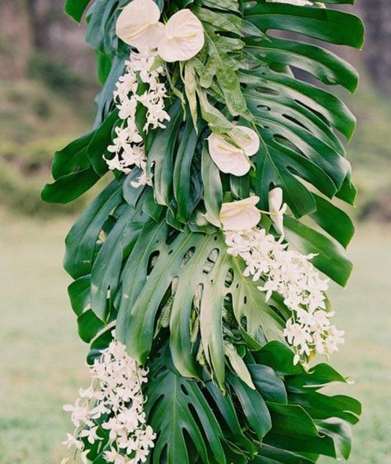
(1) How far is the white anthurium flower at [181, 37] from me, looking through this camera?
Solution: 2.23 metres
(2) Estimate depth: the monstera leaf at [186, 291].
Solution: 2.32 metres
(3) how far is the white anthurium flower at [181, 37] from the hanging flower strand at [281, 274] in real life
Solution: 0.49 metres
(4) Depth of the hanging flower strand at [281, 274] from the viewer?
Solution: 2.28 metres
